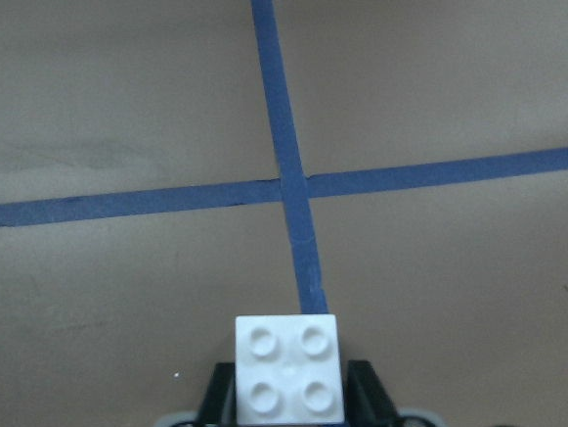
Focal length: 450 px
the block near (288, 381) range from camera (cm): 13.9
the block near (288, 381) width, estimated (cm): 3.2
